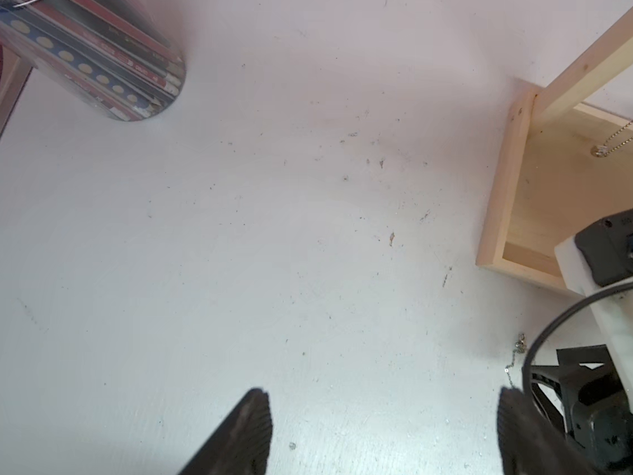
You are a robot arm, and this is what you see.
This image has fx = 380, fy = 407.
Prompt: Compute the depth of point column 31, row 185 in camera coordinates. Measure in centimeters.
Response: 34 cm

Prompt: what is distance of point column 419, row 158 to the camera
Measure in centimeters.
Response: 32 cm

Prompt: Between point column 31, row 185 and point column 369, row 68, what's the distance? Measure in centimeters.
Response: 29 cm

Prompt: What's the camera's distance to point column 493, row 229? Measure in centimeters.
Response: 29 cm

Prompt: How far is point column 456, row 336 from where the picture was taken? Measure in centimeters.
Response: 31 cm

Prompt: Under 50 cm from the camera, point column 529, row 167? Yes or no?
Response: yes

